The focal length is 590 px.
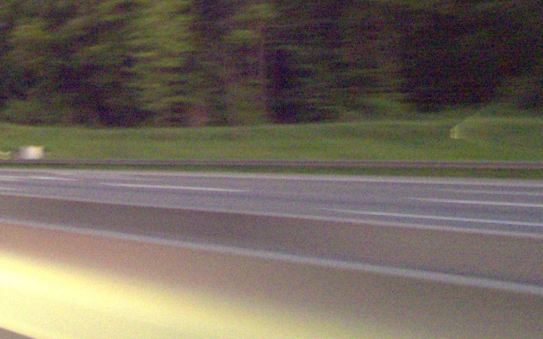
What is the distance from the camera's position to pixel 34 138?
4909cm

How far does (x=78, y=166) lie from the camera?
39.0 meters

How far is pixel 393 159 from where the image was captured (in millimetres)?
30766

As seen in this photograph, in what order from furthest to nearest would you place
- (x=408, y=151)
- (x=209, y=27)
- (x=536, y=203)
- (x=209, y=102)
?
1. (x=209, y=27)
2. (x=209, y=102)
3. (x=408, y=151)
4. (x=536, y=203)

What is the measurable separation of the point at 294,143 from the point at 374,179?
979cm

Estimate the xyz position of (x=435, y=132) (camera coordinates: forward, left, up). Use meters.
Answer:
(33.63, -8.46, 1.98)

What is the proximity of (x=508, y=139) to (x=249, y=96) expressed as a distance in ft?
69.7

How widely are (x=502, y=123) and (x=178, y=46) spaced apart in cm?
2019

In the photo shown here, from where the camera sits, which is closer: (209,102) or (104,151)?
(104,151)

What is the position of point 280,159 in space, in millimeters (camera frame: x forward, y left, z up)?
(33624, -369, 537)

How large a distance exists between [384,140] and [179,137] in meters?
14.3

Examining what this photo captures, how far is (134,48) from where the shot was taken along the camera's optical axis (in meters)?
40.1

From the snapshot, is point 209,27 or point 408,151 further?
point 209,27

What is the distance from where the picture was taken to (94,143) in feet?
147

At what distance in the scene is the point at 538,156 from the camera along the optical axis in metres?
28.4

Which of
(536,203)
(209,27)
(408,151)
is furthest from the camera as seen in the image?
(209,27)

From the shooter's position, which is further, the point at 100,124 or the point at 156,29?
the point at 100,124

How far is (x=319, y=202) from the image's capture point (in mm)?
16089

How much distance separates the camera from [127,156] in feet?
130

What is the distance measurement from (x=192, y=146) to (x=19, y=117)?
3015 centimetres

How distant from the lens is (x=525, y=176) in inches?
1033

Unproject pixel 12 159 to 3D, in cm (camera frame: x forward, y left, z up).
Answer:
(4593, 2154, 71)

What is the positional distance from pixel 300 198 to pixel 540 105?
98.5 ft
